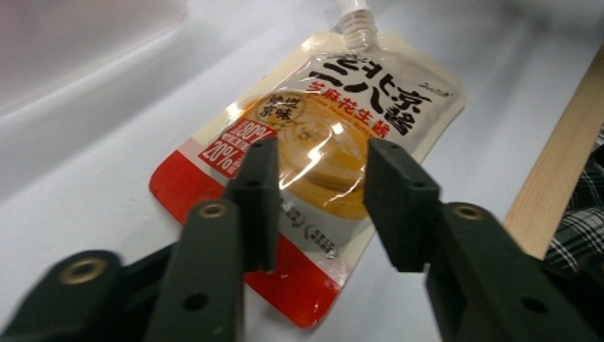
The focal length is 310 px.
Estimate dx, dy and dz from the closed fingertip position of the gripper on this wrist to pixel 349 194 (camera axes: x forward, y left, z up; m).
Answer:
(0.018, -0.010, -0.008)

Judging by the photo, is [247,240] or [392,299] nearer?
[247,240]

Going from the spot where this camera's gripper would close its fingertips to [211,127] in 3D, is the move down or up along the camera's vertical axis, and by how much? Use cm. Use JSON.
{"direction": "up", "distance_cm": 2.3}

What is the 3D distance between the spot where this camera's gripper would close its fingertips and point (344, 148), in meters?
0.028

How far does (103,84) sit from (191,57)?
0.154 ft

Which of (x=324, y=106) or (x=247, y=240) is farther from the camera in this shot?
(x=324, y=106)

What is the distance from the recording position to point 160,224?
0.422 feet

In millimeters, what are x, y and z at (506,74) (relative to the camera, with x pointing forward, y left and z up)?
(200, -133, 63)

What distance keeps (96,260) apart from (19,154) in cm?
11.4

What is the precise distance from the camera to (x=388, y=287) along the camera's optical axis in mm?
129

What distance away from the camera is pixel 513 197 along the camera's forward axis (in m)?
0.157

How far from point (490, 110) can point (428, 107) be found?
0.053 meters

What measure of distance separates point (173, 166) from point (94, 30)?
0.077 m

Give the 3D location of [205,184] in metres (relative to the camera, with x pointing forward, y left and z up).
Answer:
(0.128, 0.040, -0.006)

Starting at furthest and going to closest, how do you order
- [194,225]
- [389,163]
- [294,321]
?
[294,321] > [389,163] > [194,225]

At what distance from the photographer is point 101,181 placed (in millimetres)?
134

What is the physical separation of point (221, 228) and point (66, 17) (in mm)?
131

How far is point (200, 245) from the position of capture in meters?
0.063

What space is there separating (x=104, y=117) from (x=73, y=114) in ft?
0.047

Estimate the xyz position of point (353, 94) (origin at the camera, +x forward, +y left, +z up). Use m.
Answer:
(0.151, -0.025, 0.037)

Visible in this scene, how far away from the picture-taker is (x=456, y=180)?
0.516 ft

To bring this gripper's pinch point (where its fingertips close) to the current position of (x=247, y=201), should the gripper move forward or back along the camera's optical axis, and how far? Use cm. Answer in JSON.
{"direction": "back", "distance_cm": 3.3}

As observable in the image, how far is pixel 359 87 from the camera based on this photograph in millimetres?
154

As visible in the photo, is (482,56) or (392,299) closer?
(392,299)

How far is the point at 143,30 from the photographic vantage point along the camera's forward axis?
167mm

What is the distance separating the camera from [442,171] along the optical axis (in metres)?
0.158

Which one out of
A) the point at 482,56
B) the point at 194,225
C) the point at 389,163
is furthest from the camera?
the point at 482,56
